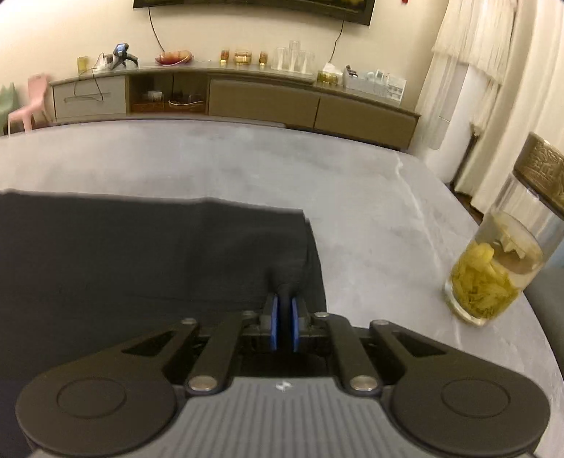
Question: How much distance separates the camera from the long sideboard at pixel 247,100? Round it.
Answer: It's roughly 123 cm from the lens.

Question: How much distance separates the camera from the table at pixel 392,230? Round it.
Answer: It's roughly 26 cm from the lens.

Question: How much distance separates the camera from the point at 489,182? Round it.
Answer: It's roughly 117 cm from the lens.

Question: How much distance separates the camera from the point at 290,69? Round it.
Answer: It's roughly 129 cm from the lens.

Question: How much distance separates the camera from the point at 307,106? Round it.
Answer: It's roughly 125 cm from the lens.

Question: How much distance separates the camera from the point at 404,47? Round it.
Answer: It's roughly 125 cm from the lens.

